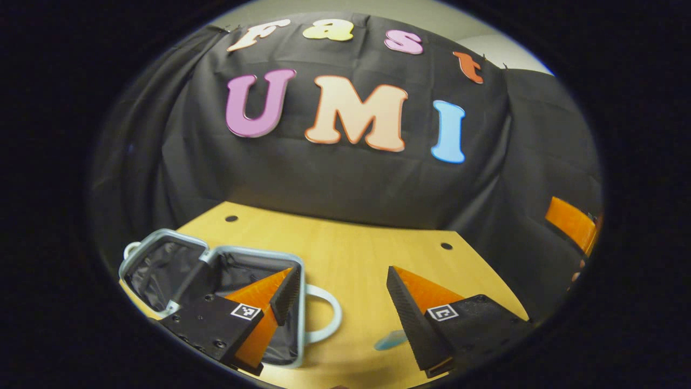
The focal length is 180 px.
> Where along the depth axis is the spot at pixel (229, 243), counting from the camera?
Around 403 mm.
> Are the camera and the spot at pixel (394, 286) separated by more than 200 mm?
No.
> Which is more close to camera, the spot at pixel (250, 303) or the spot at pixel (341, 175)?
The spot at pixel (250, 303).
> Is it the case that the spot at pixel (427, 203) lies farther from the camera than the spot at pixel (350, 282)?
Yes.
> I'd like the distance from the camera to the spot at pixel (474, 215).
Around 604 mm.
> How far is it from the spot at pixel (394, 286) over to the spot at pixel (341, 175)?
Around 496 mm.
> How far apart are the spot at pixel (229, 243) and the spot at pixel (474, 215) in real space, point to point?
Around 930 mm.
